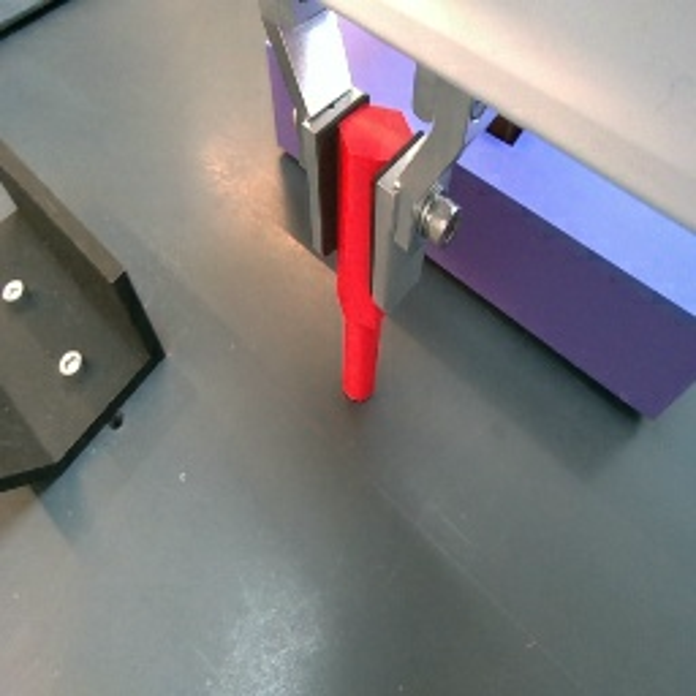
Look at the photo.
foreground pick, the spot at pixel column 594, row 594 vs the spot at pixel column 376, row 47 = spot at pixel column 594, row 594
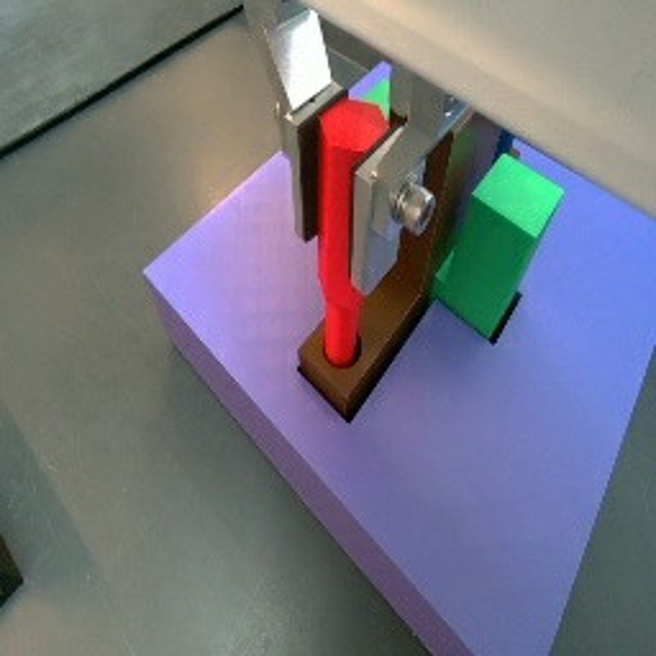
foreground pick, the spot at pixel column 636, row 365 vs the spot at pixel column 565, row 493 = spot at pixel column 565, row 493
